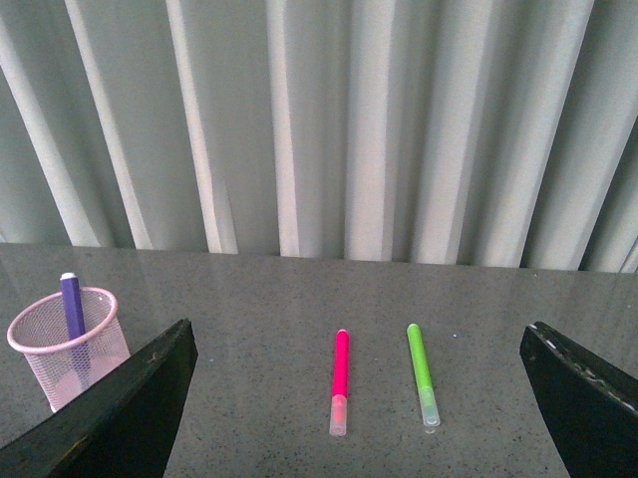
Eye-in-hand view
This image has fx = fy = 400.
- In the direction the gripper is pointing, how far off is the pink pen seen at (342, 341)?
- 27.1 centimeters.
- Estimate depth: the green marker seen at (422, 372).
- 42.3 centimeters.
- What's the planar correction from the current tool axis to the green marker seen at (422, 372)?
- 10.1 centimeters right and 26.1 centimeters down.
